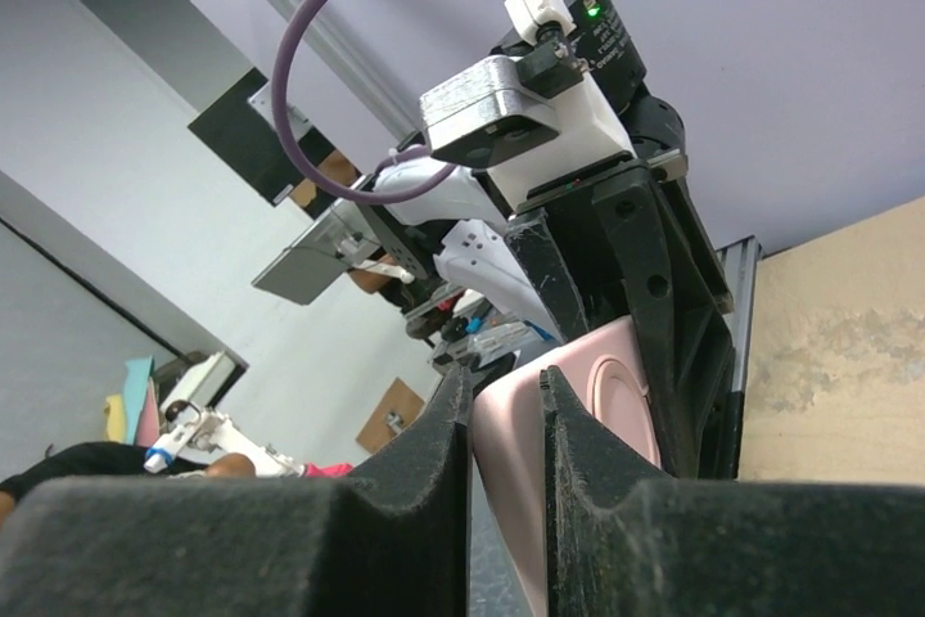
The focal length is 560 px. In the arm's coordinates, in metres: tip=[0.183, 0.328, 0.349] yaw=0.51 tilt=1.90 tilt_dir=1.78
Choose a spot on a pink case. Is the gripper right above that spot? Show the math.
Pink case: at (598, 360)
Spot straight below the gripper: below the picture
Gap right in the picture ≈ 0.011 m
Gap up in the picture ≈ 0.038 m
Picture right, in the arm's axes = (cos(yaw), sin(yaw)) = (cos(0.51), sin(0.51)) = (0.873, 0.488)
Picture up, in the arm's axes = (-sin(yaw), cos(yaw)) = (-0.488, 0.873)
Move = gap right × picture right + gap up × picture up = 0.011 × (0.873, 0.488) + 0.038 × (-0.488, 0.873) = (-0.009, 0.039) m
Goal = tip + move = (0.183, 0.328) + (-0.009, 0.039) = (0.174, 0.367) m
Length of the move = √((-0.009)² + 0.039²) = 0.040 m
Lined up (within 0.02 m)? 0.040 ≥ 0.02, so no
